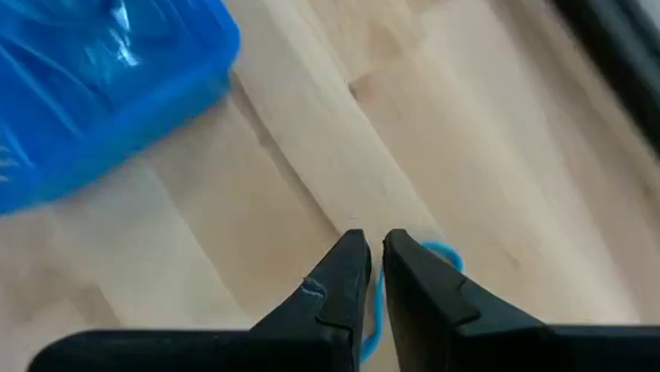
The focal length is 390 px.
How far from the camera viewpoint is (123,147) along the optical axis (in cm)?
14.8

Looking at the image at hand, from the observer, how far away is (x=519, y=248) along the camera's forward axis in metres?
0.165

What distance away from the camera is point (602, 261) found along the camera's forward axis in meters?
0.164

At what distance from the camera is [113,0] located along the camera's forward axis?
16.9 cm

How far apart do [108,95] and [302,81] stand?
0.082 meters

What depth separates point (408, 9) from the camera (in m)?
0.172

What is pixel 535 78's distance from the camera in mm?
169

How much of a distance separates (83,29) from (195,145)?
6.9 cm

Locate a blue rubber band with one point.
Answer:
(455,252)

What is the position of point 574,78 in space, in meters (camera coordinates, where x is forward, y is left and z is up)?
(0.169, -0.109, 0.048)

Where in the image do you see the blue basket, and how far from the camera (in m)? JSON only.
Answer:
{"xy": [70, 78], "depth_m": 0.168}

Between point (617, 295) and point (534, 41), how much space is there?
4.59 inches

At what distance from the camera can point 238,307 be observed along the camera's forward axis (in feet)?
0.539

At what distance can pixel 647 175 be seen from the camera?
16.6 centimetres

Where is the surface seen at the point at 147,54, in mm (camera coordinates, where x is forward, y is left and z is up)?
(168, 78, 56)

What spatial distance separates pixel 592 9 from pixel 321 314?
17.3 cm
